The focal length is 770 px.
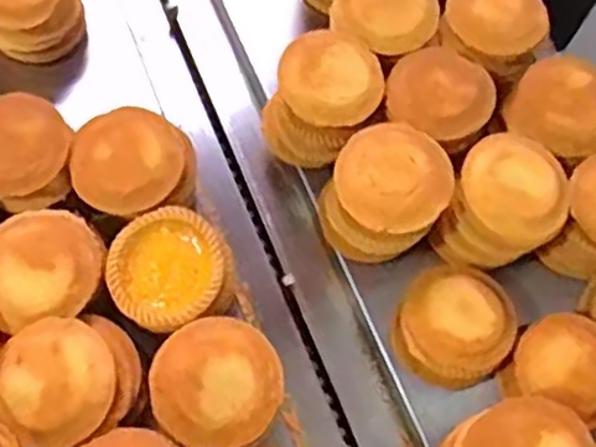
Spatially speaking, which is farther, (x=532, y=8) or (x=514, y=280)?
(x=514, y=280)

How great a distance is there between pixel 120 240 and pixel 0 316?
0.266 feet

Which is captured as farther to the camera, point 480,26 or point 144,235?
point 480,26

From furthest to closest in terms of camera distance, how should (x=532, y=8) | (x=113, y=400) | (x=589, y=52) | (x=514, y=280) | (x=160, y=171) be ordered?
1. (x=589, y=52)
2. (x=514, y=280)
3. (x=532, y=8)
4. (x=160, y=171)
5. (x=113, y=400)

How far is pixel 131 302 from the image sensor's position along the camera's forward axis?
462 mm

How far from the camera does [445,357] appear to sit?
0.491 metres

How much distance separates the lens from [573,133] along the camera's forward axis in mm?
515

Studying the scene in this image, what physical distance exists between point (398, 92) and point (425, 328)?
0.524 ft

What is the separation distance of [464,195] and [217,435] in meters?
0.213

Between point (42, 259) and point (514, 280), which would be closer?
point (42, 259)

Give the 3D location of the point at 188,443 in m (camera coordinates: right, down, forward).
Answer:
(-0.060, 0.120, 0.425)

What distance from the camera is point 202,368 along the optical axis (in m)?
0.432

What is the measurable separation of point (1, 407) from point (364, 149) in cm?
26.0

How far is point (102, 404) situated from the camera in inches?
16.69

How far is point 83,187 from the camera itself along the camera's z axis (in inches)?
18.91

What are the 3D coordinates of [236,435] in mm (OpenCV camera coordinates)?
(-34, 116, 427)

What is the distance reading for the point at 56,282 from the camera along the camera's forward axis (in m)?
0.446

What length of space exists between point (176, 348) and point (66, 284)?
0.077m

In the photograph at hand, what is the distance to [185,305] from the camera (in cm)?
45.4

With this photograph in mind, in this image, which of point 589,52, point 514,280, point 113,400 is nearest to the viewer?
point 113,400

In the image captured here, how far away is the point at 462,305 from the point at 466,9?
21.5cm

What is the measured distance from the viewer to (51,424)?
1.351 feet

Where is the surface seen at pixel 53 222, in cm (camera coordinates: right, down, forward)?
(-14.9, -0.1, 46.6)
